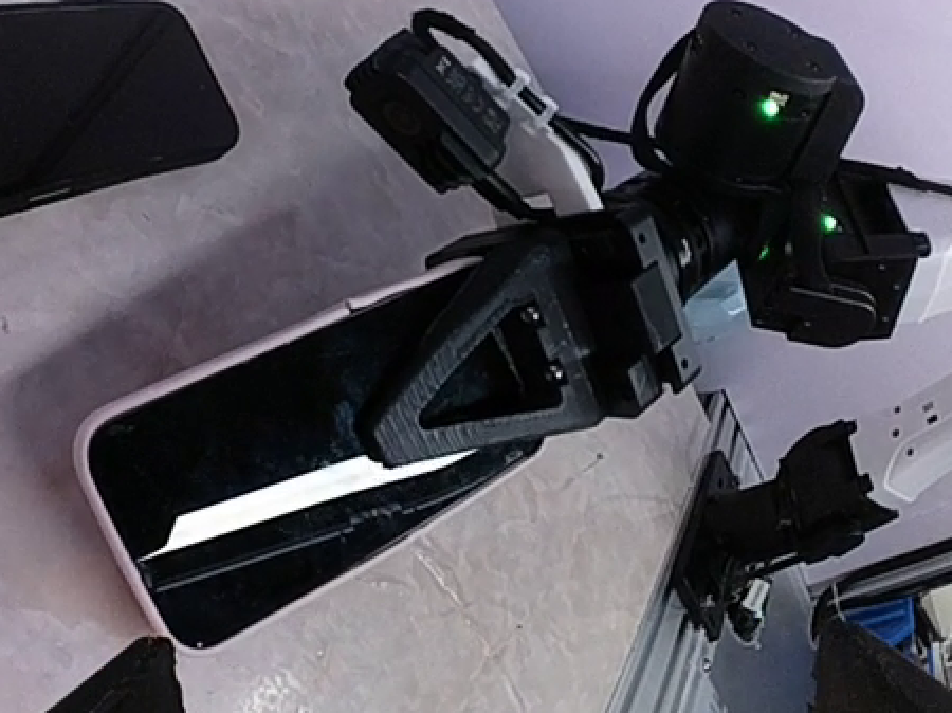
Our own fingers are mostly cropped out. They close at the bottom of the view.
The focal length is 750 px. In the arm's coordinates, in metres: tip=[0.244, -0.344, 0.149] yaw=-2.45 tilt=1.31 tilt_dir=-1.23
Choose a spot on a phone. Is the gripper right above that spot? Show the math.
Phone: pixel (1, 111)
Spot straight below the gripper: (80, 709)
Offset right in the image ≈ -0.091 m
Offset up in the image ≈ 0.157 m
Image right, in the arm's axes = (cos(yaw), sin(yaw)) = (cos(-2.45), sin(-2.45)) = (-0.770, -0.638)
Image up, in the arm's axes = (-sin(yaw), cos(yaw)) = (0.638, -0.770)
Move = offset right × image right + offset up × image up = -0.091 × (-0.770, -0.638) + 0.157 × (0.638, -0.770) = (0.170, -0.063) m
Target = tip + move = (0.244, -0.344) + (0.170, -0.063) = (0.414, -0.407) m
Distance to move = √(0.170² + (-0.063)²) = 0.181 m
Lined up (within 0.02 m)? 0.181 ≥ 0.02, so no
